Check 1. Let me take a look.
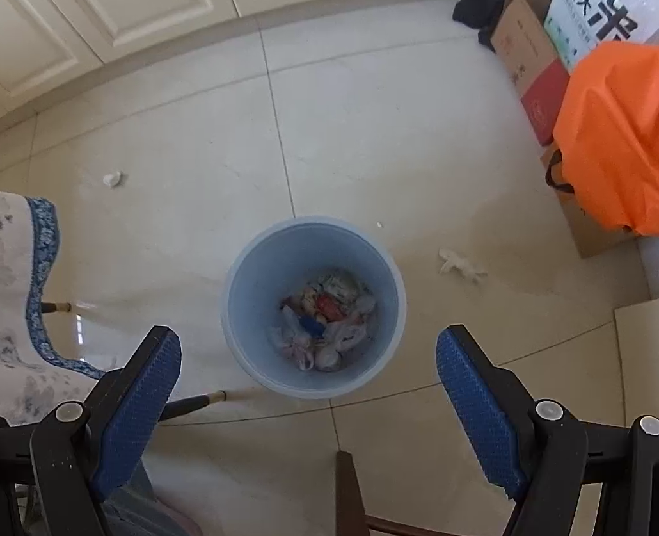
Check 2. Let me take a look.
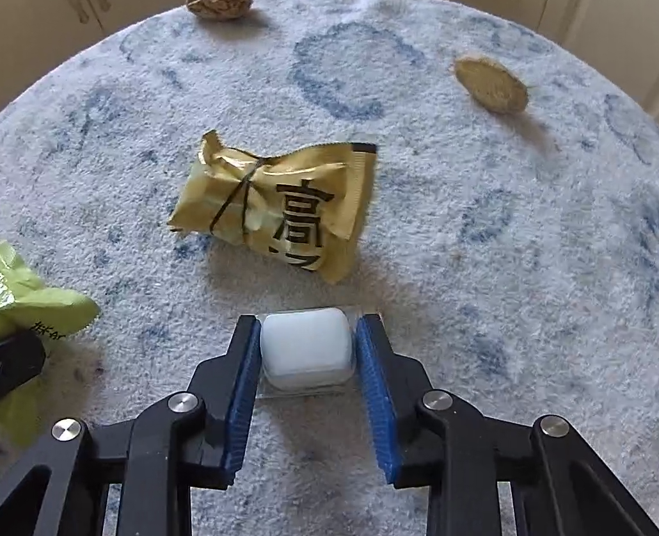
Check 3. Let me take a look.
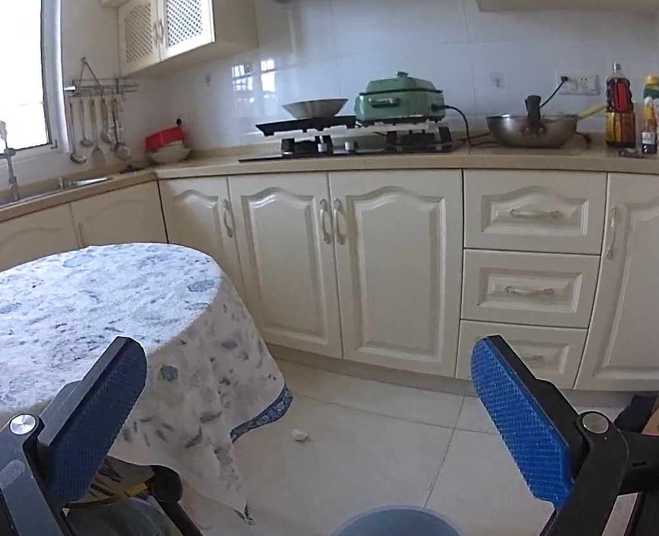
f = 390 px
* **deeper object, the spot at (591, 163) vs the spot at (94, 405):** The spot at (591, 163)
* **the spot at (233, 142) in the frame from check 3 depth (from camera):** 76 inches
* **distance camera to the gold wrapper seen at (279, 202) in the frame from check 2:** 5 inches
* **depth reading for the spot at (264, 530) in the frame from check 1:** 27 inches
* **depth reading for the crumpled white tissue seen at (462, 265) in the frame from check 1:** 29 inches
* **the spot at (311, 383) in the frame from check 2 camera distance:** 5 inches
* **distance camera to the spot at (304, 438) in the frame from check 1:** 28 inches
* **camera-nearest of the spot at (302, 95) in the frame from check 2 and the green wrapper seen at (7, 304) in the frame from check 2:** The green wrapper seen at (7, 304) in the frame from check 2
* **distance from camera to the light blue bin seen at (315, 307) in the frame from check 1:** 28 inches
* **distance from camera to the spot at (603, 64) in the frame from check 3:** 41 inches
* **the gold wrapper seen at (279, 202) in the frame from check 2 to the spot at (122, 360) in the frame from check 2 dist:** 3 inches
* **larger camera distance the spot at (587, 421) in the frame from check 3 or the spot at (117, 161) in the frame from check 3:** The spot at (117, 161) in the frame from check 3
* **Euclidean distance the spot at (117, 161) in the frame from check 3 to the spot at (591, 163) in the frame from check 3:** 83 inches
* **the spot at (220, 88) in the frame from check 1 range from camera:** 35 inches
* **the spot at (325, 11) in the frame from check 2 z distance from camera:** 8 inches
